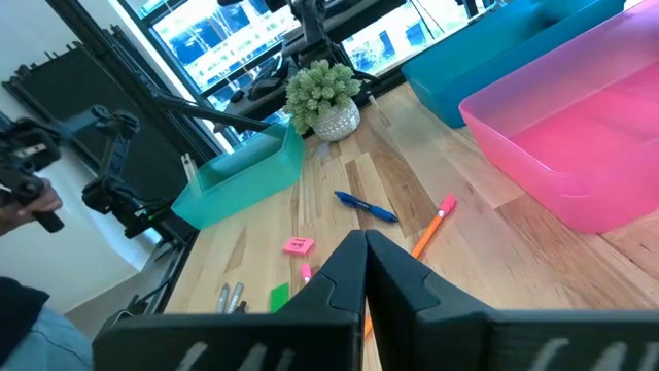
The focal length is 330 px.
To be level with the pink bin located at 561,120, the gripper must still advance 26.8cm.
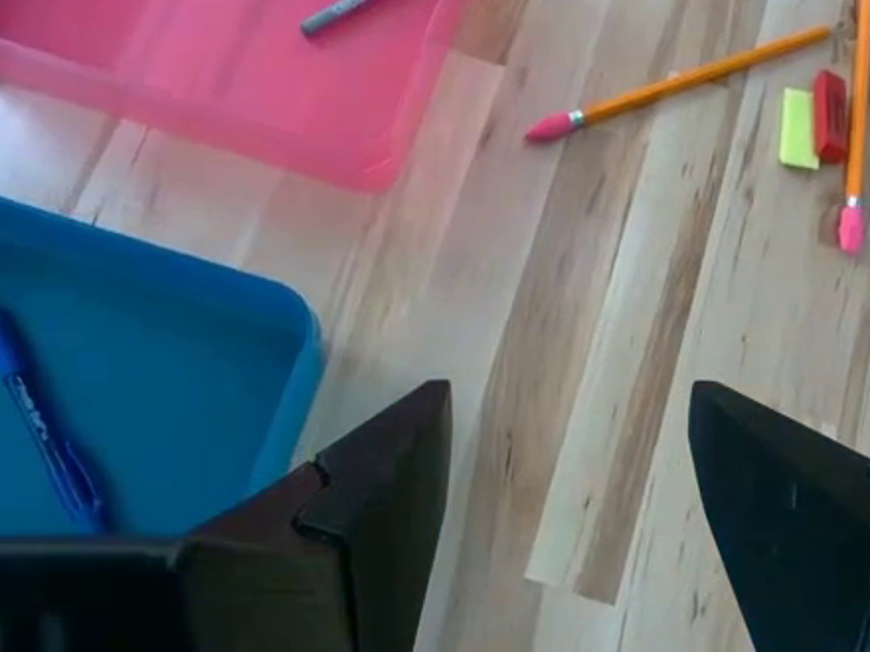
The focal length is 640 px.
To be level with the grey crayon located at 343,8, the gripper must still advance 28.4cm.
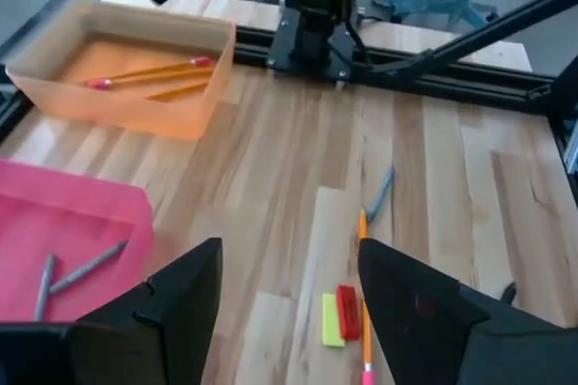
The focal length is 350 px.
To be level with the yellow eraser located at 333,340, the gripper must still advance 16.5cm.
